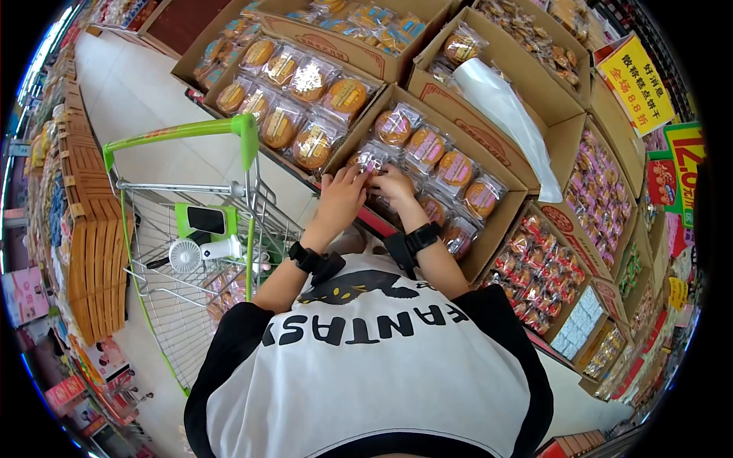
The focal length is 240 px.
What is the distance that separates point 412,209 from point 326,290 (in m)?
0.20

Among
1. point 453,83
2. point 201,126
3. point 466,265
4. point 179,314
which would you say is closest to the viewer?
point 201,126

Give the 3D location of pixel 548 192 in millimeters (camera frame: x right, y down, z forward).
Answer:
(290, -38, 261)

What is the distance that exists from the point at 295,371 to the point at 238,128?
1.090 feet

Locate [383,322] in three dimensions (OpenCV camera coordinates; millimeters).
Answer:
(30, 108, 224)

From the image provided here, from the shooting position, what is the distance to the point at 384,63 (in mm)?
377

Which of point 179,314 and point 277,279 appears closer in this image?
point 277,279

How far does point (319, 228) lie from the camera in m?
0.38

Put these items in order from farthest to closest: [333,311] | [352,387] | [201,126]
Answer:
[201,126] > [333,311] > [352,387]

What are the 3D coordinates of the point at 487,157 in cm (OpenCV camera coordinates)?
(29.9, -13.5, 45.7)

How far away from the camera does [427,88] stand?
37.9 cm

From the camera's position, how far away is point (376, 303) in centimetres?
26.0

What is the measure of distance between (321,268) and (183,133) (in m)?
0.37

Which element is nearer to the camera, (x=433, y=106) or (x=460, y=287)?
(x=460, y=287)

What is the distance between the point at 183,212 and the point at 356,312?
0.63 m

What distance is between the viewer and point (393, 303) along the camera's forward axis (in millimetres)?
257

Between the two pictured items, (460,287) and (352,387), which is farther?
(460,287)

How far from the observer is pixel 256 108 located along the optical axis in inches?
18.46

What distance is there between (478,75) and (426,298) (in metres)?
0.46

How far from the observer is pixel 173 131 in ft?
1.09

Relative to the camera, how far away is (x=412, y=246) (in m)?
0.40

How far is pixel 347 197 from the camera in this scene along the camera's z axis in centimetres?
39.1

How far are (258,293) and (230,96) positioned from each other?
1.523 ft
